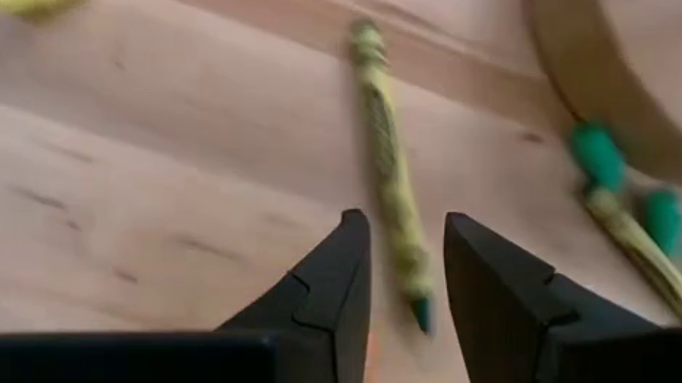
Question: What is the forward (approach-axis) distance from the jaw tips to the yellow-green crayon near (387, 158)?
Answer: 3.8 centimetres

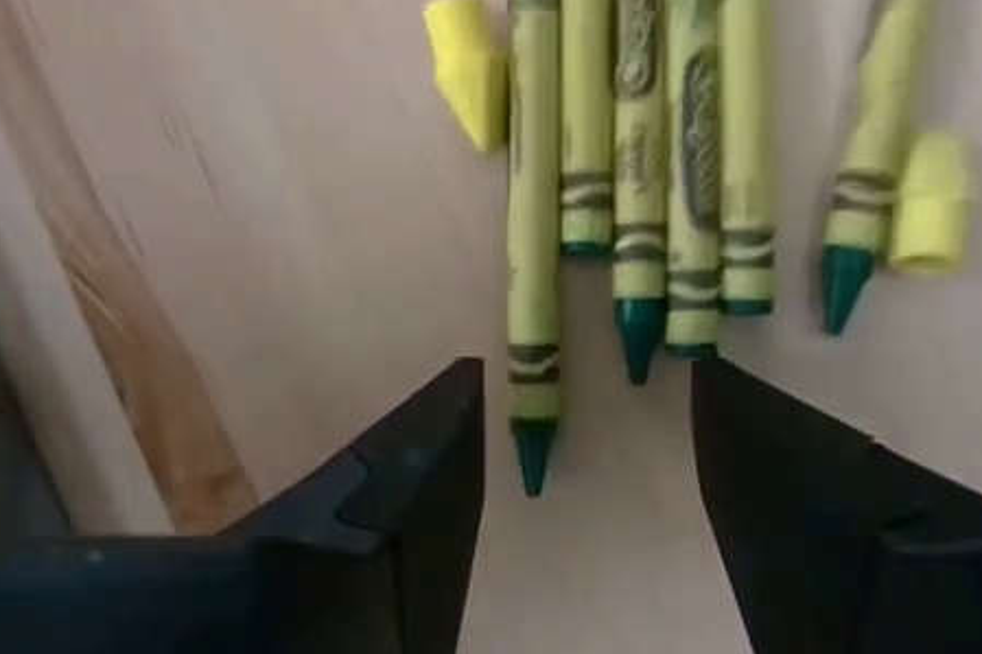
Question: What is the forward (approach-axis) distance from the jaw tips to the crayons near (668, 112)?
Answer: 2.2 centimetres

